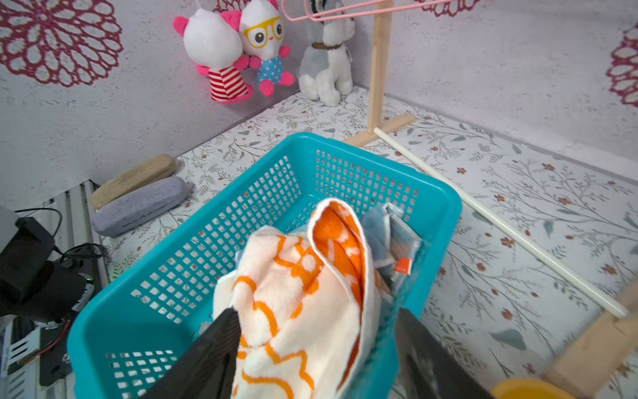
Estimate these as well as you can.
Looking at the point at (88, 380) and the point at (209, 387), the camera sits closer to the point at (209, 387).
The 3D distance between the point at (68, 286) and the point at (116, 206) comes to 5.6 inches.
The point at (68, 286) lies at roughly 12.2 inches from the camera.
